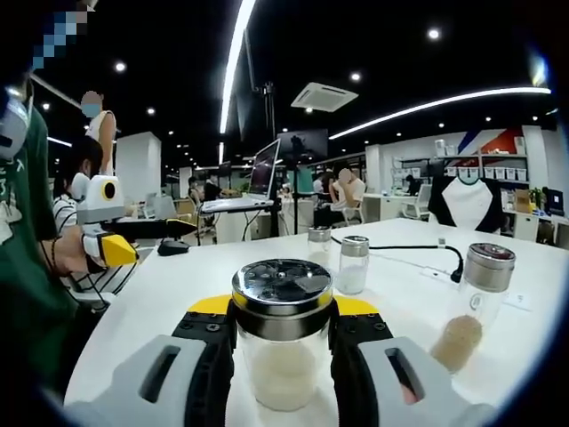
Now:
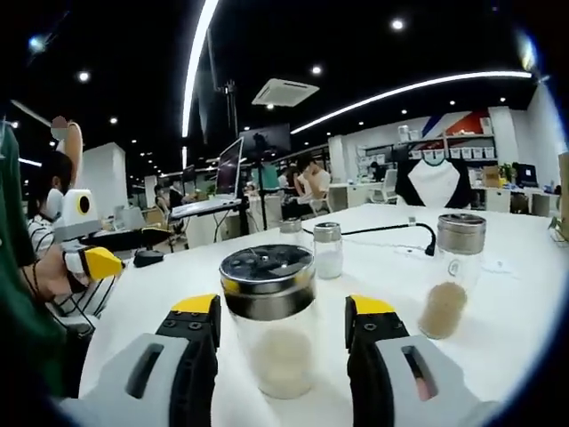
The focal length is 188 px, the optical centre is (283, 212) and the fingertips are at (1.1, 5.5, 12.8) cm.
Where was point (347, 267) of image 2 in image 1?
[370, 282]
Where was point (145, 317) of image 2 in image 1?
[162, 306]
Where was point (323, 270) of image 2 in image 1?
[345, 285]
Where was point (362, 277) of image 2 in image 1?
[384, 295]
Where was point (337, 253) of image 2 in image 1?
[362, 268]
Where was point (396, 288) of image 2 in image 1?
[415, 311]
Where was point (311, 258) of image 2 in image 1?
[330, 280]
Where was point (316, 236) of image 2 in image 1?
[343, 248]
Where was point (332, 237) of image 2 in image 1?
[360, 252]
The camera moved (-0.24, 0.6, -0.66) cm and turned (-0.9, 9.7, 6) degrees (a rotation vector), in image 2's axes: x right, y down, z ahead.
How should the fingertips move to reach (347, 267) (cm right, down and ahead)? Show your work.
Same point in image 1: (370, 282)
Lens distortion: too large to triangulate
Estimated depth: about 32.3 cm
Right of the camera: about 11.8 cm
Down from the camera: about 10.1 cm
From the fingertips = (right, down, depth) - fingertips = (11.8, 10.1, 32.3) - (1.1, 5.5, 12.8) = (10.7, 4.6, 19.5) cm
If I closed now, would that point be between the fingertips? no
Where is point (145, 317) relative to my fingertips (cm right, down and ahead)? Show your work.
Same point in image 1: (162, 306)
Lens distortion: too large to triangulate
Estimated depth: about 19.2 cm
Right of the camera: about -20.7 cm
Down from the camera: about 15.7 cm
From the fingertips = (right, down, depth) - fingertips = (-20.7, 15.7, 19.2) - (1.1, 5.5, 12.8) = (-21.8, 10.2, 6.4) cm
If I closed now, would that point be between the fingertips? no
